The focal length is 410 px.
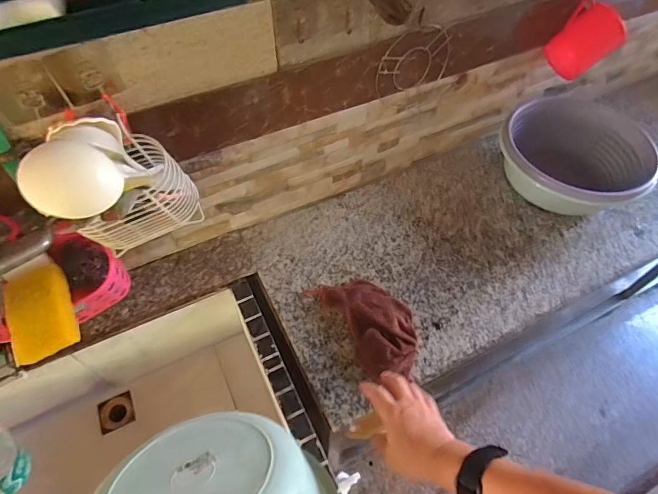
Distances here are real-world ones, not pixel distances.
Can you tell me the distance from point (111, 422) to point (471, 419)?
1.09 meters

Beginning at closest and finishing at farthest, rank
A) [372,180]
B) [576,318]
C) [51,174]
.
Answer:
[51,174], [372,180], [576,318]

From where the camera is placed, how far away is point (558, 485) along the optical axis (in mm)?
353

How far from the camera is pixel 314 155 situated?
76.6 cm

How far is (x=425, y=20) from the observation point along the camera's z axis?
0.66 metres

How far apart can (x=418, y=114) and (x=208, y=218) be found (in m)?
0.46

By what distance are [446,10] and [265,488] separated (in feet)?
2.39

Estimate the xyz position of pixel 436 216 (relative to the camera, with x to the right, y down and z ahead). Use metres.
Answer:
(0.230, -0.065, 0.869)

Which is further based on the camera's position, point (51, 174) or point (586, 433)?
point (586, 433)

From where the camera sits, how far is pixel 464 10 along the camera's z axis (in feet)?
2.21

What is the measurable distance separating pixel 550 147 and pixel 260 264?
2.530 ft

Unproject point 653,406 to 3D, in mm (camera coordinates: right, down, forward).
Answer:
(1179, 580, 1473)

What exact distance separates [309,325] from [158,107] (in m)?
0.42

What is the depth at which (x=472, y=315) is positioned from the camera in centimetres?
73.8

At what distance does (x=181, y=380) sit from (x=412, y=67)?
0.78 metres

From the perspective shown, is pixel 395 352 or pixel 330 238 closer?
pixel 395 352

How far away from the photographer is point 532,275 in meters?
0.79

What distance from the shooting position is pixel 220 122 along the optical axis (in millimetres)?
615

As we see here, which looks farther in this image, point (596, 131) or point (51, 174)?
point (596, 131)

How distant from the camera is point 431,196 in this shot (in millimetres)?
906

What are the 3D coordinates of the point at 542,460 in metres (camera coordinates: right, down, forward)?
(0.698, 0.696, 1.324)

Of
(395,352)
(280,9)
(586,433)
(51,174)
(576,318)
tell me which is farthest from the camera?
(576,318)

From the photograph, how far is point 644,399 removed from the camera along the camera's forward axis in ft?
4.82
